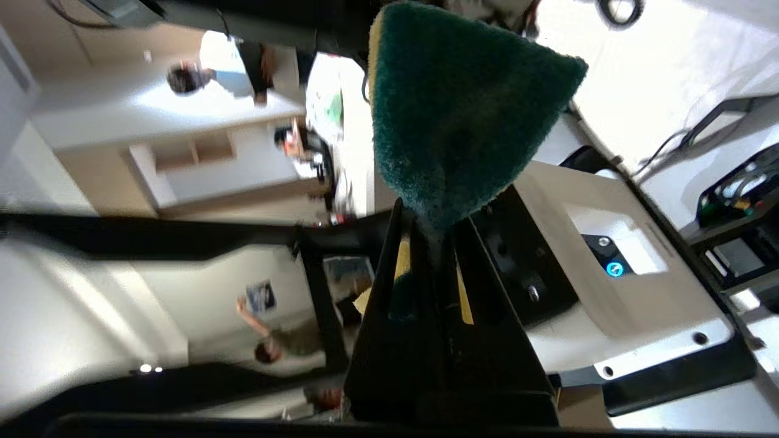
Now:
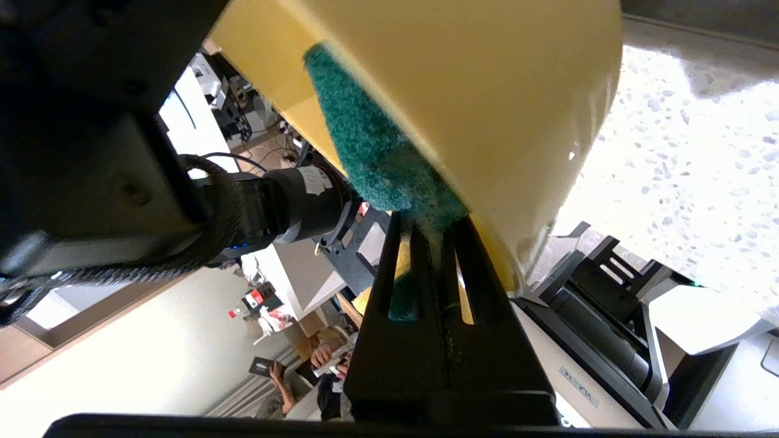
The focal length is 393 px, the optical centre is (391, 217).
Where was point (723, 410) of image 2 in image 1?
out of view
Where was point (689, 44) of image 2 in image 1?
out of view
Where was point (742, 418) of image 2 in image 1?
out of view
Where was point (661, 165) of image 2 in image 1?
out of view
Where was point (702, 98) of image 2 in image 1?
out of view
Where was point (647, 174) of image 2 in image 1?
out of view
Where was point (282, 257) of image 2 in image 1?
[376, 187]
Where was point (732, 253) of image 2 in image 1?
out of view
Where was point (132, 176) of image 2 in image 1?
out of view
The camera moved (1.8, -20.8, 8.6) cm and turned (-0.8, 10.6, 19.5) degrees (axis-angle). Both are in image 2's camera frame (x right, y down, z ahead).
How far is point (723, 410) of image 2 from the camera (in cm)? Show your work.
Match in image 1: out of view, so can't triangulate
Depth ≈ 86.3 cm
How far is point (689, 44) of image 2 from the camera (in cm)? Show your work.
Match in image 1: out of view, so can't triangulate
Depth ≈ 14.1 cm
